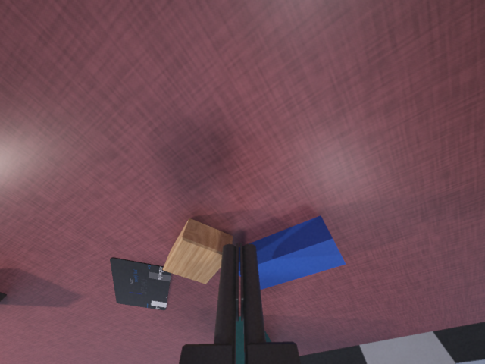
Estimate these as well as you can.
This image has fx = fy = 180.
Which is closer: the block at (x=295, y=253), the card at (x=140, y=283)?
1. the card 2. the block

2. the block

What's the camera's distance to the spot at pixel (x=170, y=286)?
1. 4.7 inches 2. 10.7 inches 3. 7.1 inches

3. 7.1 inches

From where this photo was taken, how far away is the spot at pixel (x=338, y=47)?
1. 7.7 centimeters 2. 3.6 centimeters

1. 7.7 centimeters

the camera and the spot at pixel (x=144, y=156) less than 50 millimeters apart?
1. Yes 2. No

2. No

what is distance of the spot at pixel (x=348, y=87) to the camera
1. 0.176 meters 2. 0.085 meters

2. 0.085 meters

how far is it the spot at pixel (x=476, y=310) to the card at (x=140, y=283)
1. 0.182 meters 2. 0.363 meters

2. 0.363 meters

